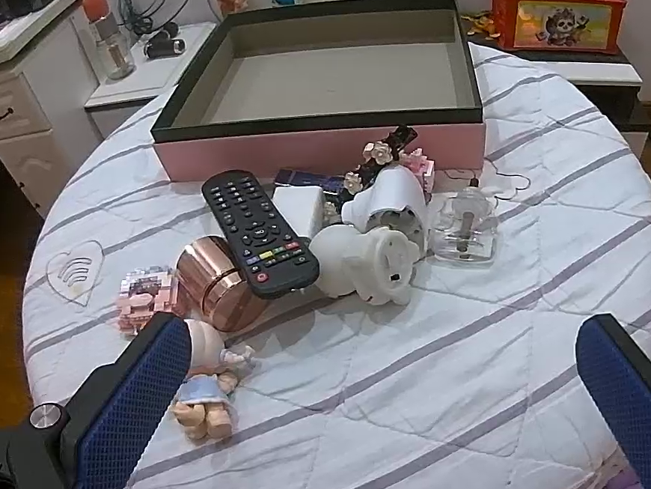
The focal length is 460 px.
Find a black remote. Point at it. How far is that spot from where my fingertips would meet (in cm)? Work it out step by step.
Where the fingertips would meet: pixel (384, 315), depth ≈ 12.9 cm
Black remote: pixel (278, 263), depth ≈ 27.5 cm
Ahead = object depth - fingertip depth = 27.5 - 12.9 = 14.6 cm
Right of the fingertips ≈ -6.3 cm
Down from the fingertips ≈ 1.0 cm
Distance = √(ahead² + right² + down²) = √(14.6² + (-6.3)² + 1.0²) = 15.9 cm
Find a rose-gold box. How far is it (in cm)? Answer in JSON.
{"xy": [295, 84], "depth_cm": 48.3}
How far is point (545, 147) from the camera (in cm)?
38.3
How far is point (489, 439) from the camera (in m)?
0.222
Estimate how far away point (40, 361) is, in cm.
27.0
